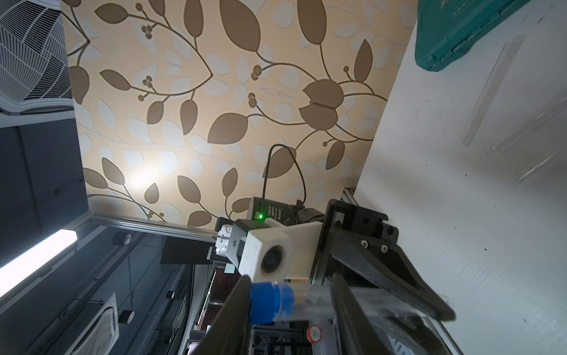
How far laterally do the gripper fingers have to travel to be aligned with the blue stopper at column 269, row 302 (cm)? Format: JSON Count right as positive. -> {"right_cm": -0.9}
